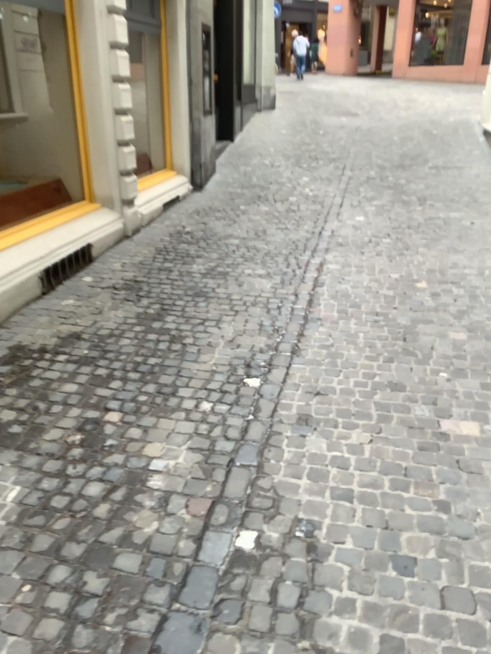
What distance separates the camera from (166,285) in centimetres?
442

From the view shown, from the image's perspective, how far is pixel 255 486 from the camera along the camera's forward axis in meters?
2.34

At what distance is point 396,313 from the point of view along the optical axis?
12.8 feet

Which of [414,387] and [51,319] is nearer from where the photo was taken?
[414,387]

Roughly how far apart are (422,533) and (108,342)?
2.24 meters

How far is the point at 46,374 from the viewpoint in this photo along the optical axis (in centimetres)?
319

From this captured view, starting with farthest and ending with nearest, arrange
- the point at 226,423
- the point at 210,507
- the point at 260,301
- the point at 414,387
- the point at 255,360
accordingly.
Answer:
the point at 260,301 > the point at 255,360 > the point at 414,387 > the point at 226,423 > the point at 210,507

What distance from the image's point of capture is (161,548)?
2026mm

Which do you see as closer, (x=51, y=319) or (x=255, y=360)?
(x=255, y=360)

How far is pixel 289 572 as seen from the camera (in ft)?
6.31

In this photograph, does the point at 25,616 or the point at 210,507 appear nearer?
the point at 25,616

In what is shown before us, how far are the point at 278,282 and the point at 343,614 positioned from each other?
295cm

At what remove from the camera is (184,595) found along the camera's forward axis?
1.85 meters

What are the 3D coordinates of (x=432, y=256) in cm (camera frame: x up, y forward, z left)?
(63, 488, -166)

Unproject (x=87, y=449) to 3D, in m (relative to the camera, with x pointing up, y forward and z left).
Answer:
(-0.57, 2.55, 0.73)

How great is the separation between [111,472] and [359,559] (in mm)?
1100

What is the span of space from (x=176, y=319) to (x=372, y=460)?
6.08 ft

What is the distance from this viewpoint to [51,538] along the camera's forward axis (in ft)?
6.76

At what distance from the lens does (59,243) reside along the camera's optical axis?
4.62 meters

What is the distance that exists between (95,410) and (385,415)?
1487mm

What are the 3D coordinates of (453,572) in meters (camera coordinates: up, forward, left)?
(-0.85, 1.91, -0.72)

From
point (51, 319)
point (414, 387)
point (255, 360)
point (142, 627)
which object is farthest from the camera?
point (51, 319)

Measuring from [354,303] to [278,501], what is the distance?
215cm
